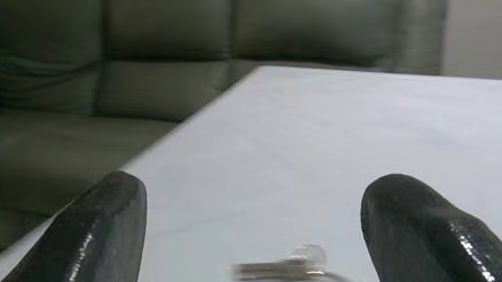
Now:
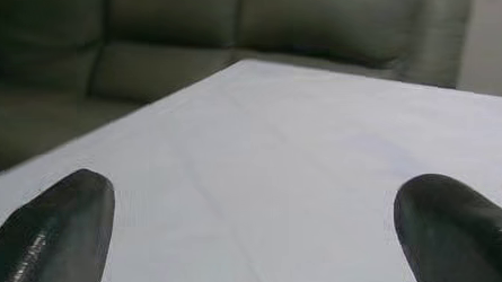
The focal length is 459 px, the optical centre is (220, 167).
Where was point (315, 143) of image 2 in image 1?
[358, 127]
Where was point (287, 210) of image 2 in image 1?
[363, 174]
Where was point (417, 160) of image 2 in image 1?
[445, 133]
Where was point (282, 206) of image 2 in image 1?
[358, 172]
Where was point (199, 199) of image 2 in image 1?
[293, 172]
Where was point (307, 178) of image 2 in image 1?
[366, 152]
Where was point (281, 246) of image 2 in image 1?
hidden
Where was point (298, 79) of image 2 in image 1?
[316, 79]
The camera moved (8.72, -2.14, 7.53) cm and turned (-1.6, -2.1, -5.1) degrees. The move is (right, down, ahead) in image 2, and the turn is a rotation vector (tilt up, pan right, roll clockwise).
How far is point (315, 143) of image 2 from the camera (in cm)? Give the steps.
Same point in image 1: (358, 127)
Lens distortion: small
Without the rotation = (358, 127) rotated by (1.6, 2.1, 5.1) degrees = (381, 127)
Shift in x = 381 - 315 = 66 px
Pixels from centre = 381 - 220 = 161 px
Depth = (focal length * move right - pixels from centre * move ahead) / shift = (459 * 8.72 - 161 * 7.53) / 66 = (4002.48 - 1212.33) / 66 = 2790.15 / 66 = 42.3 cm
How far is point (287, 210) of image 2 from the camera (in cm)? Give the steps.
Same point in image 1: (363, 174)
Lens distortion: small
Without the rotation = (363, 174) rotated by (1.6, 2.1, 5.1) degrees = (381, 175)
Shift in x = 381 - 287 = 94 px
Pixels from centre = 381 - 220 = 161 px
Depth = (focal length * move right - pixels from centre * move ahead) / shift = (459 * 8.72 - 161 * 7.53) / 94 = (4002.48 - 1212.33) / 94 = 2790.15 / 94 = 29.7 cm
